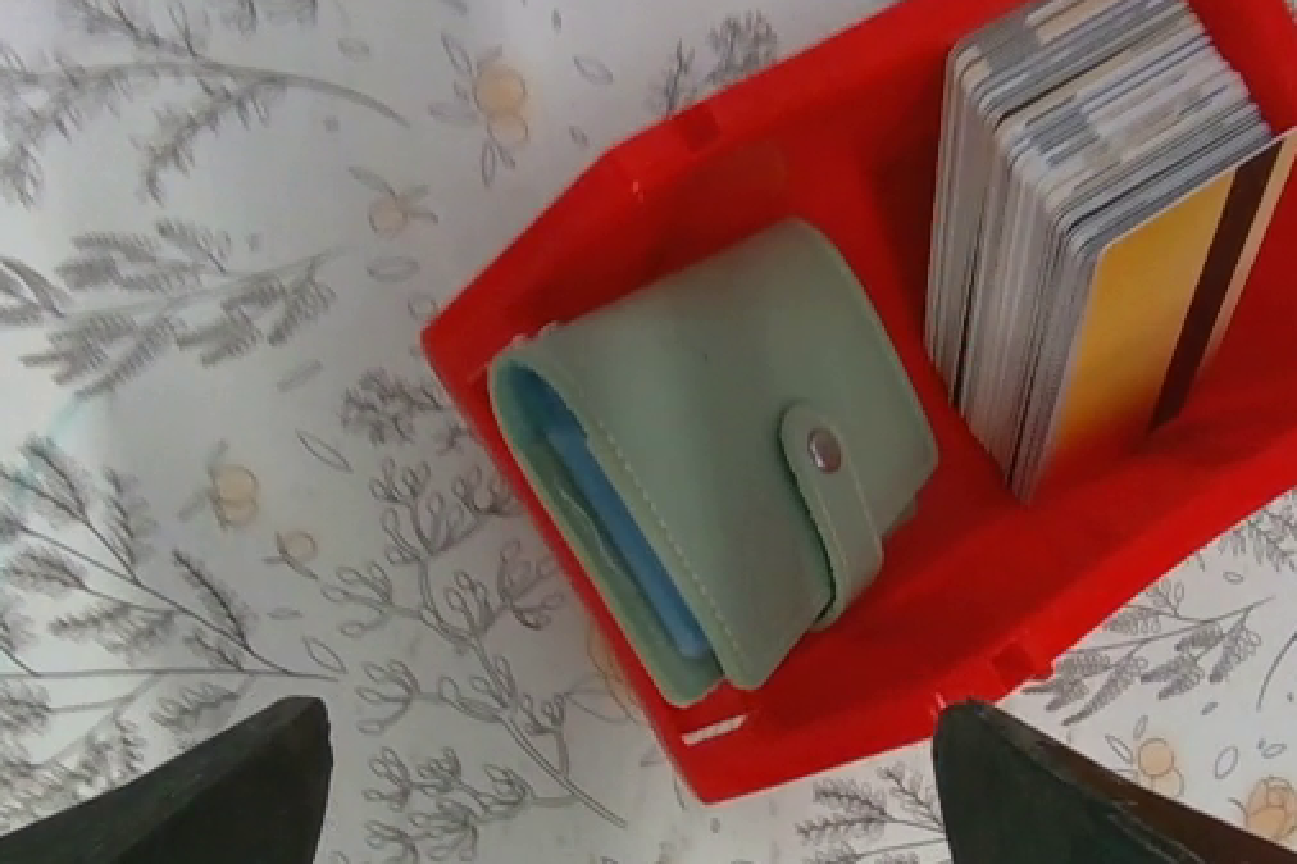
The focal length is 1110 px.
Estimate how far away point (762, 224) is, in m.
0.260
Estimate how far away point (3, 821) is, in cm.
24.4
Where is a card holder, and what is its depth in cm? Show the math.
Location: (711, 419)
Endpoints: (646, 287), (815, 626)
Size in the image = √((815 − 646)² + (626 − 287)²) = 379 px
Actual size ≈ 7.7 cm
Depth = focal length × actual size ÷ size in the image = 1110 × 7.7 ÷ 379 = 22.6 cm
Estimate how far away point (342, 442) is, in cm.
26.1
